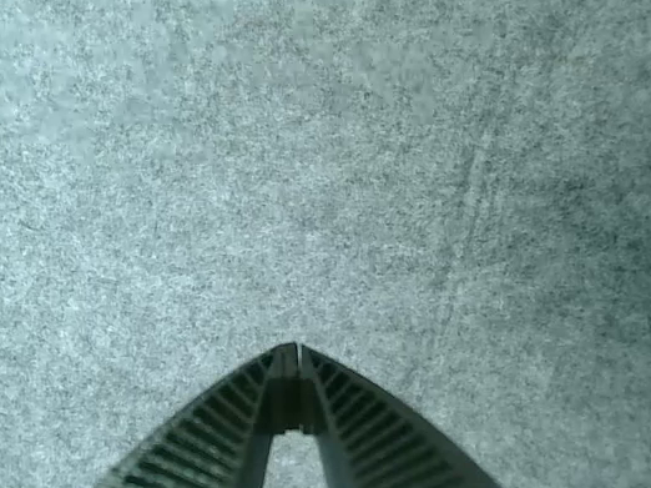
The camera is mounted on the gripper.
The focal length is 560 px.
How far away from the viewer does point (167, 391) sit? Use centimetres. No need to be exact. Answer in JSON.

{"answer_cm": 27}

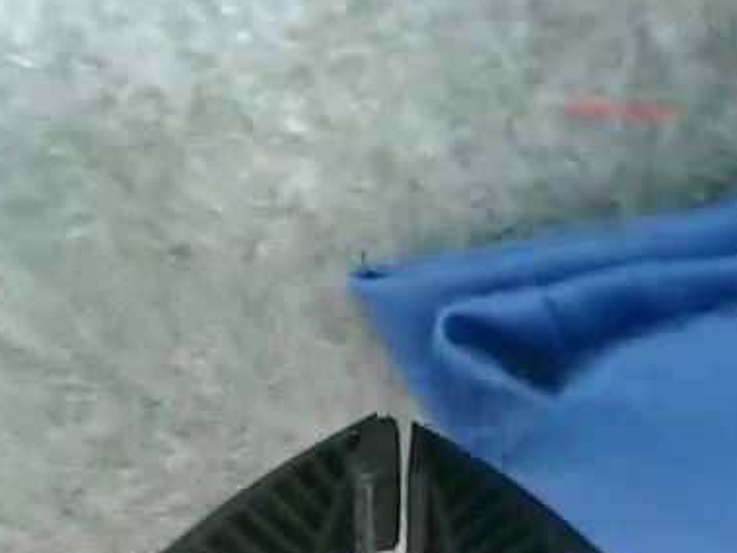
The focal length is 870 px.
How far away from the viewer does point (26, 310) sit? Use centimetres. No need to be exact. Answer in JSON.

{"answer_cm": 14}

